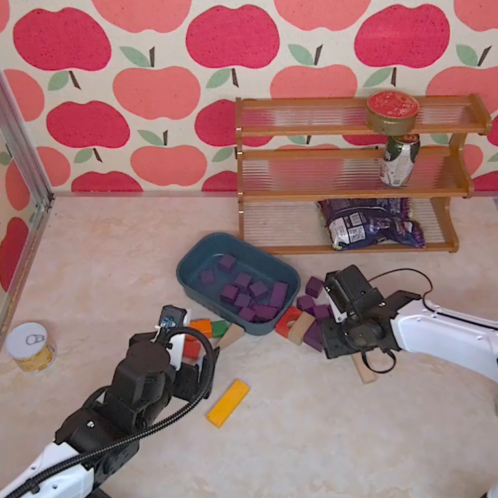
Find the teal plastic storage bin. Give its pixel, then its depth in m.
(230, 279), 1.047 m
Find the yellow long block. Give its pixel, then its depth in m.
(230, 400), 0.895 m
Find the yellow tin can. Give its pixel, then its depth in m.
(30, 345), 0.908 m
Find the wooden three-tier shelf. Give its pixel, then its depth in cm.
(316, 174), 121.7 cm
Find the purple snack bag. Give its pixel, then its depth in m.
(351, 222), 1.077 m
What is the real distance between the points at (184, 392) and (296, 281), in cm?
35.1
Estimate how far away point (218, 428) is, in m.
0.872
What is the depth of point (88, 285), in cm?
106.8
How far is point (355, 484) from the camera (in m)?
0.815
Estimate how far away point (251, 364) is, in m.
0.952
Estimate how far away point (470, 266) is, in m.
1.103
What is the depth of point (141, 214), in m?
1.200
